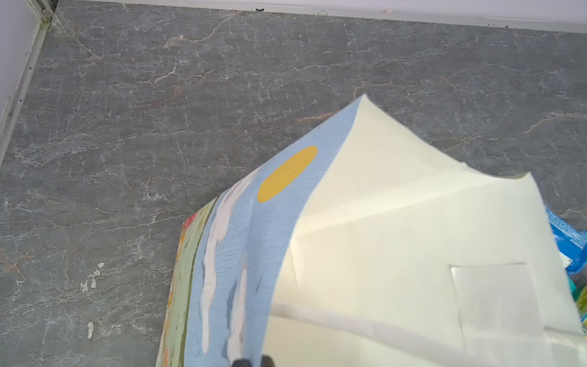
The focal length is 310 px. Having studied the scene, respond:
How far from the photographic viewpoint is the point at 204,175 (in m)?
0.396

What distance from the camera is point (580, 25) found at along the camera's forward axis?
601mm

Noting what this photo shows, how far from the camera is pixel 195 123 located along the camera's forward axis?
422 mm

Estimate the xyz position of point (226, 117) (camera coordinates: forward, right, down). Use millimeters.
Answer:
(433, -97, -87)

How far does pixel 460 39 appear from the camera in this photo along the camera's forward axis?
55.1 centimetres

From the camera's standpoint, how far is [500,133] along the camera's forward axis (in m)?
0.494

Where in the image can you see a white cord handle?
(370, 334)

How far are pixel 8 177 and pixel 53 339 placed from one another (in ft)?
0.690

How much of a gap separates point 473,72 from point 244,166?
14.99 inches

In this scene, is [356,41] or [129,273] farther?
[356,41]

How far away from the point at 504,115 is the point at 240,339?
0.539 m

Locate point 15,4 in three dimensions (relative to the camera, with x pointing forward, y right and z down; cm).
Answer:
(43.3, -43.6, -26.4)

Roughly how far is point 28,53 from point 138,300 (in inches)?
15.81

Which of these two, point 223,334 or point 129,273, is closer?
point 223,334

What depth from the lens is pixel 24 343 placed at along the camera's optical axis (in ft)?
0.948

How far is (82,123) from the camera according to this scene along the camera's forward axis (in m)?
0.395

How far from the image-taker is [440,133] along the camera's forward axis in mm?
478

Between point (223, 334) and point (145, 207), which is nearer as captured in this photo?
point (223, 334)
